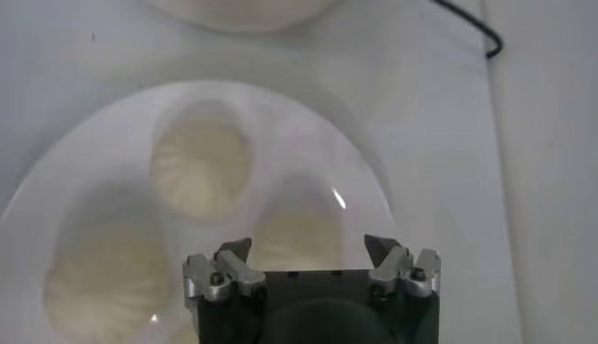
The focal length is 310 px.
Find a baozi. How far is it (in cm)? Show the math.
Location: (201, 166)
Opposite edges: (200, 115), (200, 218)
Size in pixels = 218 - 115 = 103 px
Actual size ≈ 9.0 cm
Distance from the camera = focal length × actual size / size in pixels = 310 × 9.0 / 103 = 27.1 cm
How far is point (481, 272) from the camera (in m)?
0.330
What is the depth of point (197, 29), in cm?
30.0
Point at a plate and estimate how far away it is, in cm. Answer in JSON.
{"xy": [57, 188], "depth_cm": 23.0}
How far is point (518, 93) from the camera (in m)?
0.360
